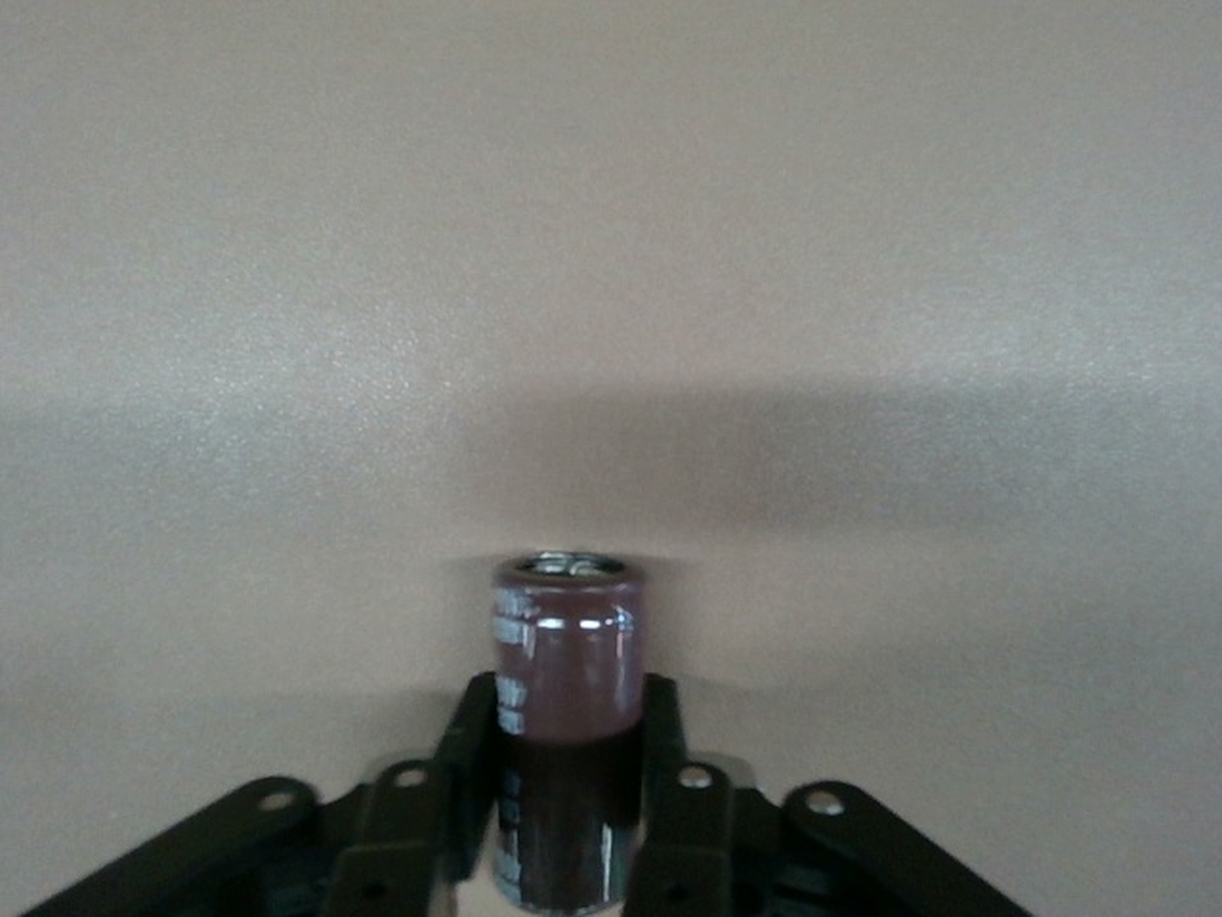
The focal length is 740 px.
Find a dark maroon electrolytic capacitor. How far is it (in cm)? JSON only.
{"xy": [566, 616], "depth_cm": 13.0}
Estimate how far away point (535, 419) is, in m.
0.155
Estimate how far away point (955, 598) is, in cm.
15.9
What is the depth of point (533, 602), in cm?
13.0
